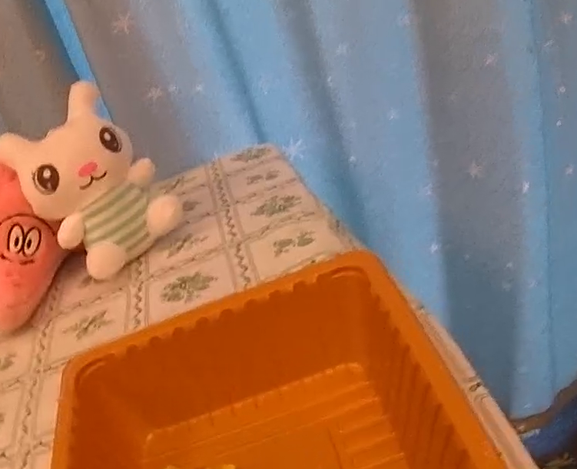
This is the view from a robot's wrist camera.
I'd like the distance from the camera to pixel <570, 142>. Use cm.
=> ~79.3 centimeters
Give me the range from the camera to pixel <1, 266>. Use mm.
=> ~540 millimeters
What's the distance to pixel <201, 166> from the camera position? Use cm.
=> ~74.7 centimeters
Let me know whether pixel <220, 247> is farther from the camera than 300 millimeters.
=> yes
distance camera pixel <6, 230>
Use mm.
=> ~557 millimeters
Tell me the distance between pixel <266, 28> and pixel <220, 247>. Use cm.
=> ~34.0 centimeters
